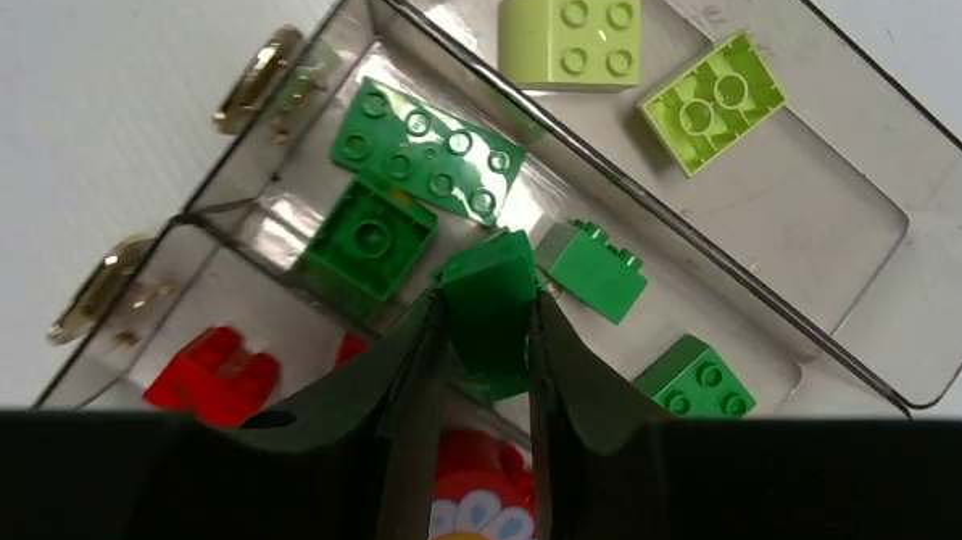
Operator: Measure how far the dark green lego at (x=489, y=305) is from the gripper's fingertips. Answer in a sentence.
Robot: The separation between the fingertips and the dark green lego at (x=489, y=305) measures 0.017 m.
